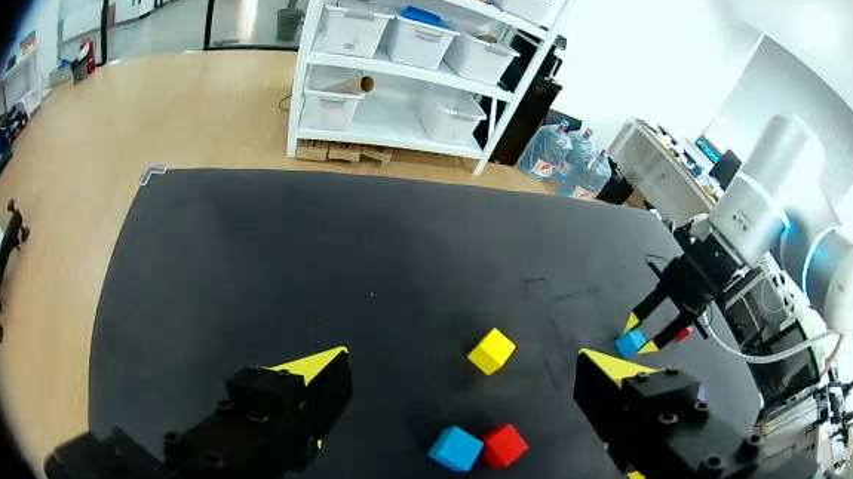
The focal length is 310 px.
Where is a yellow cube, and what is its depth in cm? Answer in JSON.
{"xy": [491, 349], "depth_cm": 28.6}
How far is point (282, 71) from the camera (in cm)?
196.4
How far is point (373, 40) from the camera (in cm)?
112.9
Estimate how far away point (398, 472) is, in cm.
20.0
